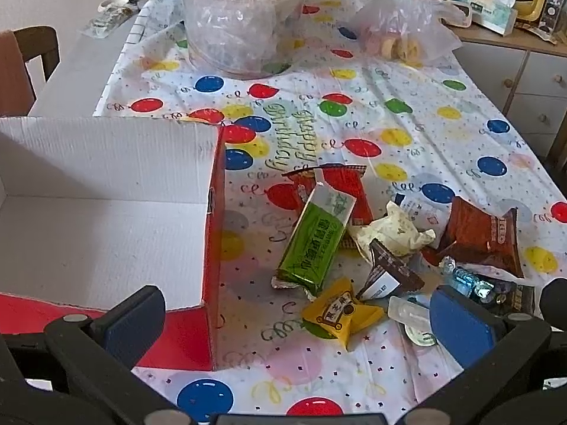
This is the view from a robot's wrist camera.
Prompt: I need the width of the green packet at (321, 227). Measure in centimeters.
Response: Somewhere near 4.4 centimeters.

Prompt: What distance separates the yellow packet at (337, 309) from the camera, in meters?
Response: 0.367 meters, roughly.

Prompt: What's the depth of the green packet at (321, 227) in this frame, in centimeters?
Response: I'd say 41.6 centimeters.

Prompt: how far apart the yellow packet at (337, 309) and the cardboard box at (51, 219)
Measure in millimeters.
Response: About 310 millimeters apart.

